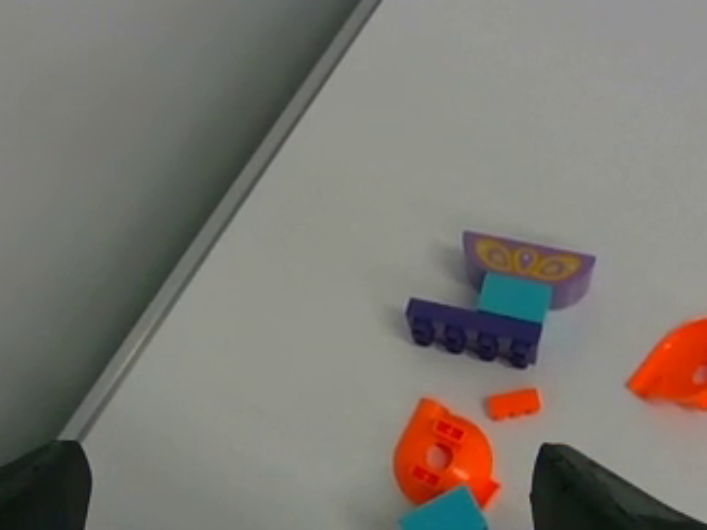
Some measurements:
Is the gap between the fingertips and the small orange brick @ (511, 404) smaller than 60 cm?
Yes.
